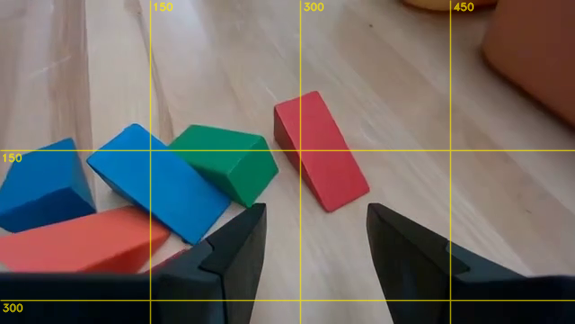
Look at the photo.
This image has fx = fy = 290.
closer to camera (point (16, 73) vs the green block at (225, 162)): the green block at (225, 162)
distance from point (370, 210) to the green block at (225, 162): 2.9 in
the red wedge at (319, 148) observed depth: 6.3 in
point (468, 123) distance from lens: 7.7 in
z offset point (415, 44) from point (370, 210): 5.8 in
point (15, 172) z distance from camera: 5.7 in
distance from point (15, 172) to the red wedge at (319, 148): 6.1 in
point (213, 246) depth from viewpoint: 2.8 in
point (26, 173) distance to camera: 5.7 in
